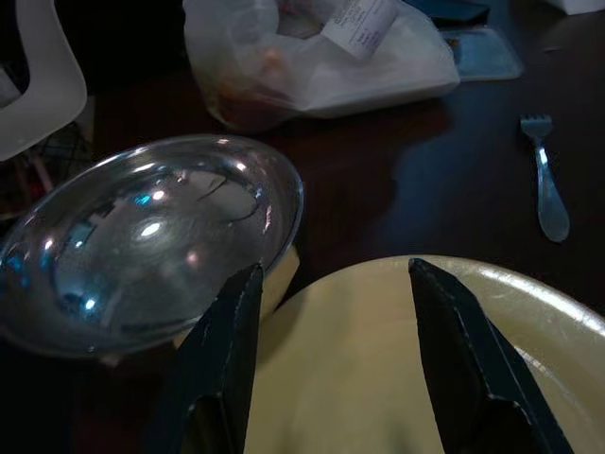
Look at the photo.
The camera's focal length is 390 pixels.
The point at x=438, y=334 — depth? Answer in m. Approximately 0.089 m.
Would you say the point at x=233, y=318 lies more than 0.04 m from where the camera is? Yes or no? Yes.
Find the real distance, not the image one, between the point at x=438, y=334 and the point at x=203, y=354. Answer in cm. Approximately 5.2 cm.
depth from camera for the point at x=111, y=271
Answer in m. Approximately 0.215 m.
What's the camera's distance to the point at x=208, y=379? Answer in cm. Approximately 6.7 cm.
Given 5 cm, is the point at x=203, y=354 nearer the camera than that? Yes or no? No.
